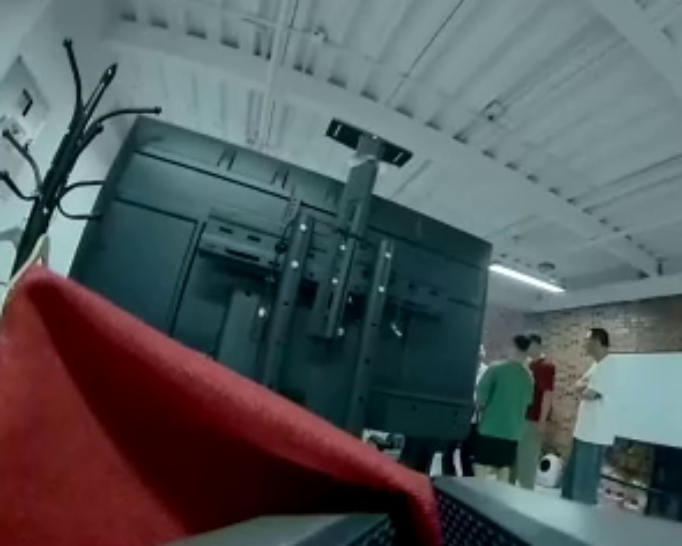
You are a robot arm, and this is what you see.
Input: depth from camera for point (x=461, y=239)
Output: Around 114 cm.
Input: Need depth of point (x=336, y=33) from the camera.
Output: Around 186 cm.
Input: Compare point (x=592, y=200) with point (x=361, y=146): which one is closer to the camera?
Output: Point (x=361, y=146).
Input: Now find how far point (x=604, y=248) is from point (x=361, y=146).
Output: Around 322 cm.
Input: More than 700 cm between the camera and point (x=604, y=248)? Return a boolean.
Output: False
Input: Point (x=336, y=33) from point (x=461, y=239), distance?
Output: Around 153 cm.
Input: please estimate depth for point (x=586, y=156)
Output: Around 210 cm.
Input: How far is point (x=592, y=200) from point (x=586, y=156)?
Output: Around 63 cm.
